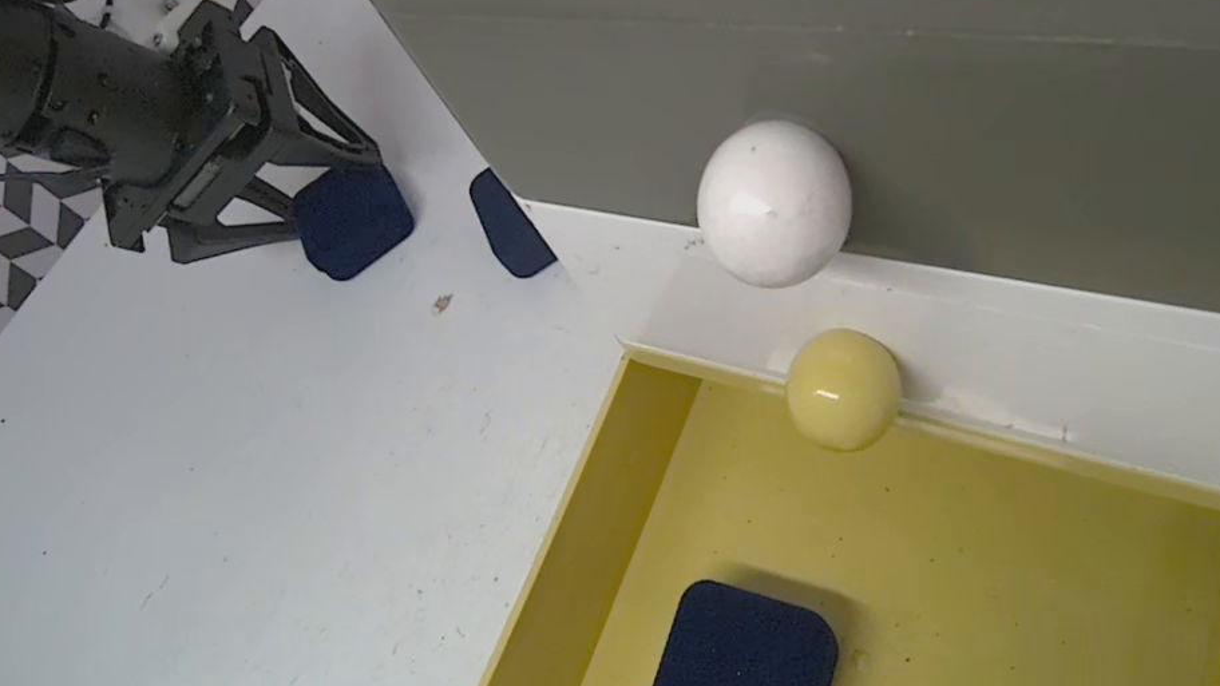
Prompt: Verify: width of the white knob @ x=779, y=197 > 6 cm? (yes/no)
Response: No

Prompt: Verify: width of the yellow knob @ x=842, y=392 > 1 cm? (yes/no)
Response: Yes

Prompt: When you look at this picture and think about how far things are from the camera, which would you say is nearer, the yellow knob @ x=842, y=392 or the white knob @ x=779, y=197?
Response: The white knob

